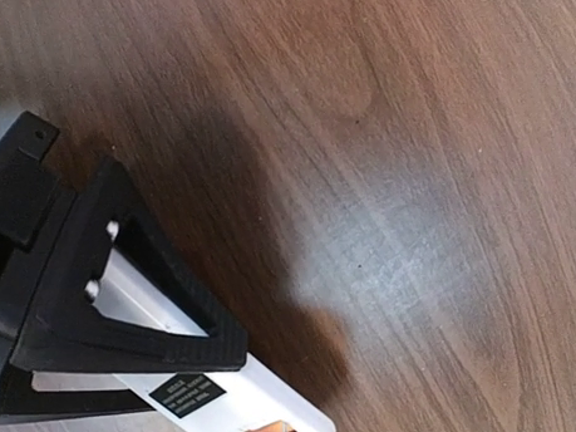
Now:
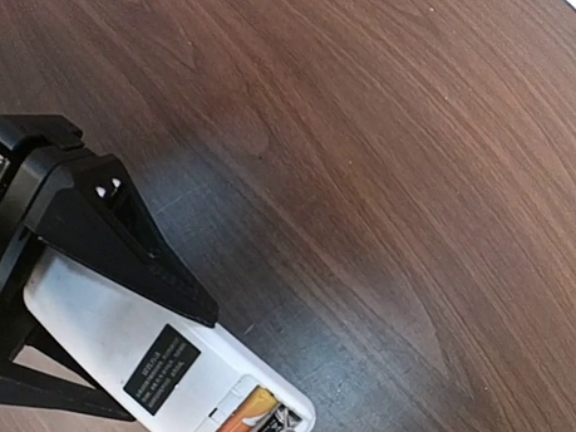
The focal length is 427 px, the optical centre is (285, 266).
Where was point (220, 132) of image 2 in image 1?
[304, 74]
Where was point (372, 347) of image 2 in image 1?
[444, 402]
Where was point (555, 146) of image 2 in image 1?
out of view
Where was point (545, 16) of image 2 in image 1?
out of view
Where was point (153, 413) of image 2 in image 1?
moved
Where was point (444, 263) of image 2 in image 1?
[558, 314]
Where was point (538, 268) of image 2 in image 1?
out of view
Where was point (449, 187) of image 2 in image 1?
out of view
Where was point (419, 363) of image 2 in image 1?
[490, 426]
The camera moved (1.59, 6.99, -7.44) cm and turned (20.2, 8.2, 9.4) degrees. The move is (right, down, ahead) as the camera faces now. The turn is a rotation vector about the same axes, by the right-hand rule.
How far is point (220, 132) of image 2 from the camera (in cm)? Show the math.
Same point in image 1: (304, 74)
Lens distortion: too large to triangulate
Estimated depth ≈ 26.8 cm
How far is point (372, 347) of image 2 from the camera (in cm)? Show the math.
Same point in image 1: (444, 402)
Lens distortion: too large to triangulate
Estimated depth ≈ 24.0 cm
